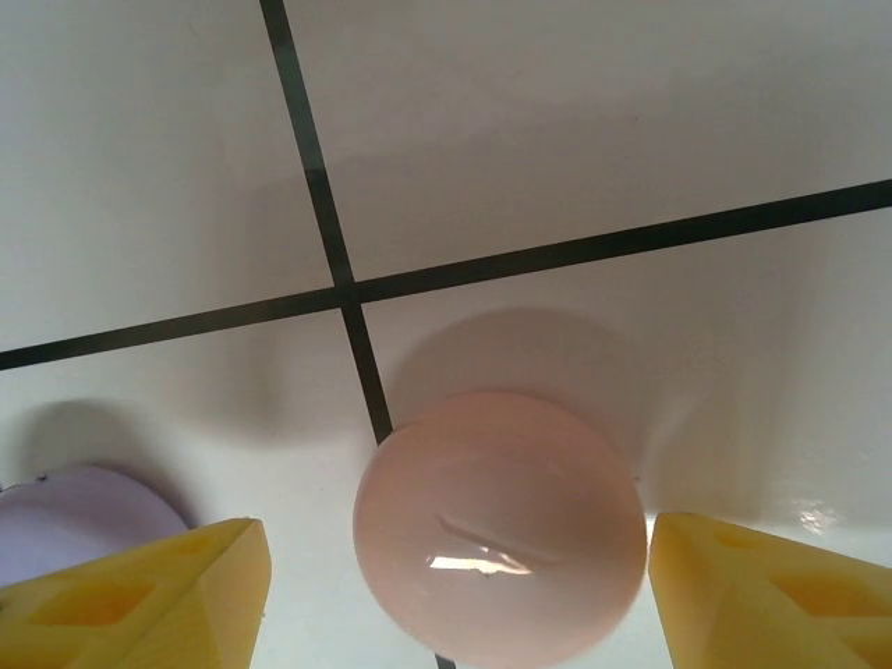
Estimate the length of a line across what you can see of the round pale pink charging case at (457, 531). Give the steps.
True size: about 4.8 cm
Edge pixels: (354, 531), (644, 531)
Size in the image = 644 - 354 = 290 px
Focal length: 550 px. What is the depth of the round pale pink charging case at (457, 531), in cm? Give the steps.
Distance from the camera = focal length * true size / size in the image = 550 * 4.8 / 290 = 9.1 cm
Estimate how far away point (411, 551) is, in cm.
8.7
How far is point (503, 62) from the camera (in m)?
0.084
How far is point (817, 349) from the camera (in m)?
0.087
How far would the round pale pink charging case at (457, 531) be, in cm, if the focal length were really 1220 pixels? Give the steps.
Distance from the camera = focal length * true size / size in the image = 1220 * 4.8 / 290 = 20.2 cm
